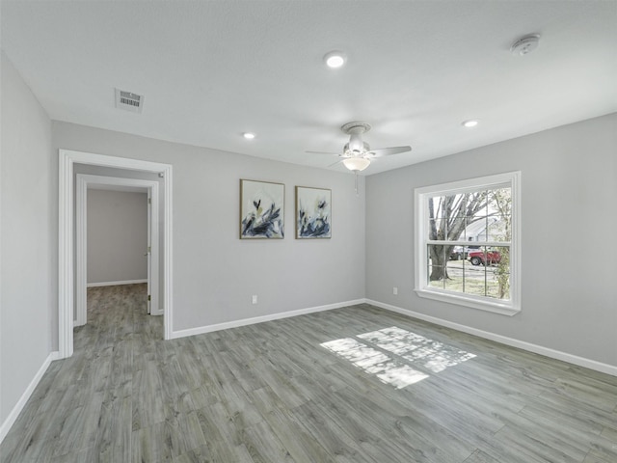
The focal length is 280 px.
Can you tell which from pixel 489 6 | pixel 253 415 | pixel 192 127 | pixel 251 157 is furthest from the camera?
pixel 251 157

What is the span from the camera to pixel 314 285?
4746 millimetres

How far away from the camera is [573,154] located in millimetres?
2889

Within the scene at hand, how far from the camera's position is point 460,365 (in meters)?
2.83

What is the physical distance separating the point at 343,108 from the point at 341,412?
256cm

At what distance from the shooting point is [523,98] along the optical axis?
7.86 ft

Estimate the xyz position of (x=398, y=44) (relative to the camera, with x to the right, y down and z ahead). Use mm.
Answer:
(565, -1169, 1732)

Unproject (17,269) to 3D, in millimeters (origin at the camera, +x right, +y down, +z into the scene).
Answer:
(-2150, 282, 2045)

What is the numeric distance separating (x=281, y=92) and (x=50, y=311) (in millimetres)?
3220

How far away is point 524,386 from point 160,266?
16.3 ft

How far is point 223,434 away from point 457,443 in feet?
5.01

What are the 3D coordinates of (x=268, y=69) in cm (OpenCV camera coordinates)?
(-29, -117, 201)

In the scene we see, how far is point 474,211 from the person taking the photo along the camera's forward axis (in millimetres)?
3859

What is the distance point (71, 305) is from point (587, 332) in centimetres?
541

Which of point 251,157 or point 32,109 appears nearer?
point 32,109

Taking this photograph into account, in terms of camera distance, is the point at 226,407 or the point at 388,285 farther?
the point at 388,285

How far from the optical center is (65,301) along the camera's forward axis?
2949 millimetres

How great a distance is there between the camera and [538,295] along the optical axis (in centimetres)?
313

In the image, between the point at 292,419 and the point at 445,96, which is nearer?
the point at 292,419

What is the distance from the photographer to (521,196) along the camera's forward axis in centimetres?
326

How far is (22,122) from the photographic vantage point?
83.7 inches

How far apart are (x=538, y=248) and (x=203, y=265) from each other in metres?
4.07

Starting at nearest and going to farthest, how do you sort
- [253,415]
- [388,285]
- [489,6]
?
[489,6]
[253,415]
[388,285]
